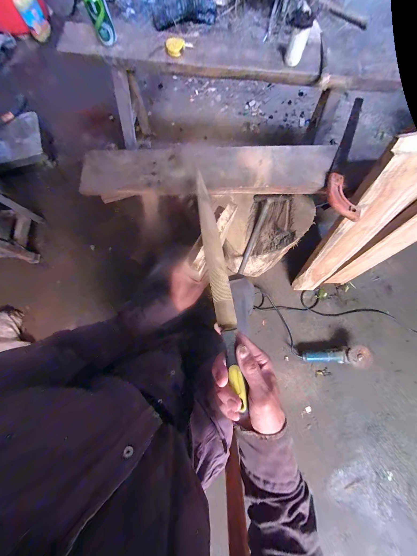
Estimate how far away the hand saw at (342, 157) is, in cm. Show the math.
Edges: (356, 98), (352, 222)
Real span ≈ 36.2 cm
Span in pixels = √((356 − 352)² + (222 − 98)²) = 124 px
Focal length ≈ 180 px
Distance from the camera = focal length × real span ÷ span in pixels = 180 × 36.2 ÷ 124 = 52.5 cm
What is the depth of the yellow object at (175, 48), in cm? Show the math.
Edges: (175, 36), (175, 57)
Real span ≈ 7.3 cm
Span in pixels = 57 − 36 = 21 px
Distance from the camera = focal length × real span ÷ span in pixels = 180 × 7.3 ÷ 21 = 62.6 cm
